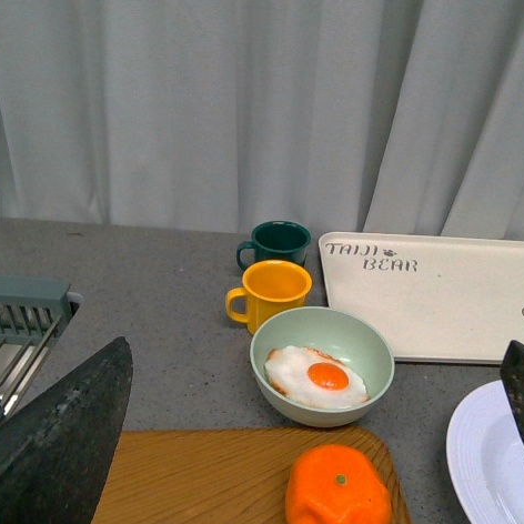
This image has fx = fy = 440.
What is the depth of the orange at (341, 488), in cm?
29.9
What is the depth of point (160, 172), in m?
0.664
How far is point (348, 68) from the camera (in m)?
0.559
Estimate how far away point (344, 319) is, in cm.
46.1
